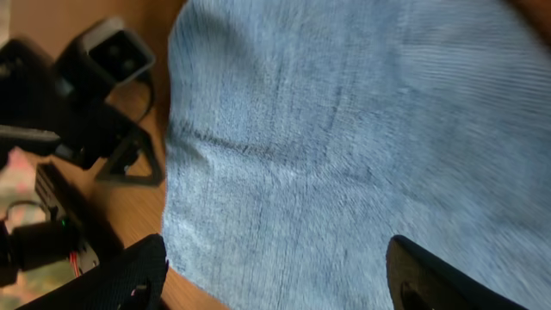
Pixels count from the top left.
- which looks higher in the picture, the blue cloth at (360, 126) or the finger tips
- The blue cloth at (360, 126)
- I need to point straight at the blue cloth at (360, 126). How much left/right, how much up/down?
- Right by 5.5cm, then up by 1.3cm
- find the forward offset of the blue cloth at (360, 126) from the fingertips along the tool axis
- 9.7cm
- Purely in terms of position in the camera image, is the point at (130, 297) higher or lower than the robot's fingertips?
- Lower
